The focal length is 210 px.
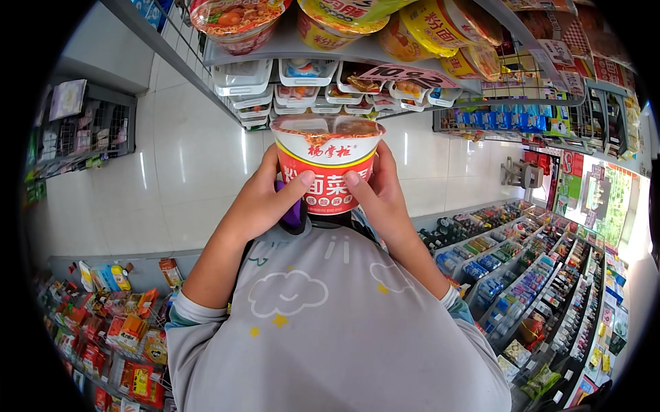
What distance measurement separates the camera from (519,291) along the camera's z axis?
87.4cm

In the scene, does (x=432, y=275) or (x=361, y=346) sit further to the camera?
(x=432, y=275)

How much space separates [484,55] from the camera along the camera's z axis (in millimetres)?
313

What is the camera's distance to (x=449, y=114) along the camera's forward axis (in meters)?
1.51

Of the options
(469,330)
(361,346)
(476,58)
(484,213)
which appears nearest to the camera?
(361,346)

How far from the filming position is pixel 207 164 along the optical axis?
1.19 m

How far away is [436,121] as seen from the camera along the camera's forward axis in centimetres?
163.7

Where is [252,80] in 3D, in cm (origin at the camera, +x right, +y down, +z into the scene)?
(-22.3, -30.3, 40.3)

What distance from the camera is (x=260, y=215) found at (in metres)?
0.23

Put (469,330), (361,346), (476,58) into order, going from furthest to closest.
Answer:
(476,58)
(469,330)
(361,346)

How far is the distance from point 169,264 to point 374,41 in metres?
1.50

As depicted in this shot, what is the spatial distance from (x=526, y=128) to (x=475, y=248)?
967 mm

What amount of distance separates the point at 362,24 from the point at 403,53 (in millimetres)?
138

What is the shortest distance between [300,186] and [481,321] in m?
1.35

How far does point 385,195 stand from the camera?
26.5 cm

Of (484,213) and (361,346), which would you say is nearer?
(361,346)

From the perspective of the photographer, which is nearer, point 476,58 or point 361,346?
point 361,346

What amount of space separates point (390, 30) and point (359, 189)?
317 mm

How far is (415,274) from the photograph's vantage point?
299 millimetres

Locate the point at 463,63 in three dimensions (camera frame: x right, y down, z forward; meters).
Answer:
(0.269, -0.327, 0.343)

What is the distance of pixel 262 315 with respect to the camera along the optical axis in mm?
186

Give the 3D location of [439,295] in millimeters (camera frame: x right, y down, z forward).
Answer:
(166, 157, 322)

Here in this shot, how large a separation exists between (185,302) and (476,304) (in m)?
1.54
